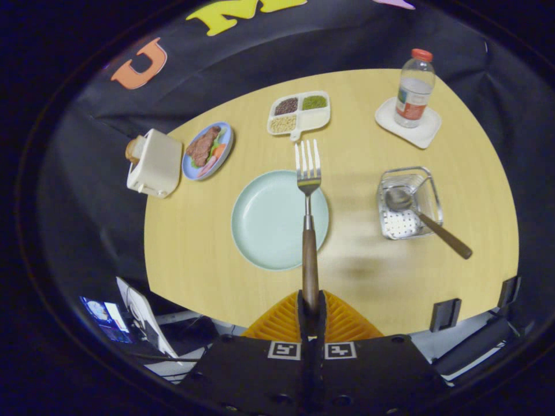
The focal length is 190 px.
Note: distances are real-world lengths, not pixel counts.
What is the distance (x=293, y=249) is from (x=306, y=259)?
195mm

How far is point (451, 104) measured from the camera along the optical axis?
233mm

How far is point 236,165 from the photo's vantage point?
1.482ft

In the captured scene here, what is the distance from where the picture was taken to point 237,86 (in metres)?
0.583

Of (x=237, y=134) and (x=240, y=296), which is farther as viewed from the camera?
(x=237, y=134)

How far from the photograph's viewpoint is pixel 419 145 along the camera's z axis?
0.258 metres

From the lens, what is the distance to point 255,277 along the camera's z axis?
35.6 cm

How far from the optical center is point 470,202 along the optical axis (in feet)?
0.642

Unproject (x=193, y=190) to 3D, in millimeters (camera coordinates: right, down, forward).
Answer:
(-250, -59, 508)

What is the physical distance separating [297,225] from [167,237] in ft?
1.484

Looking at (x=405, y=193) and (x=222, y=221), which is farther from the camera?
(x=222, y=221)

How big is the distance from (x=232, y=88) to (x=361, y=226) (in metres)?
0.747

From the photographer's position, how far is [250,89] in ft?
1.986

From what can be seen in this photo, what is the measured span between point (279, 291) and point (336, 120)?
0.431 m

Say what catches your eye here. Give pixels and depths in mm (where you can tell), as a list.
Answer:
- tabletop (360, 271): 269 mm
- fork (308, 190): 160 mm
- pale green plate (267, 222): 364 mm
- wire cutlery holder (409, 202)

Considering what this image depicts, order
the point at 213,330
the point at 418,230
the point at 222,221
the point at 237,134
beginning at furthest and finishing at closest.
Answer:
the point at 213,330, the point at 237,134, the point at 222,221, the point at 418,230

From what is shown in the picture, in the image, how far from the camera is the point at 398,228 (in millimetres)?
250

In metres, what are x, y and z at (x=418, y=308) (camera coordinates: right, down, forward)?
(0.226, 0.201, 0.201)
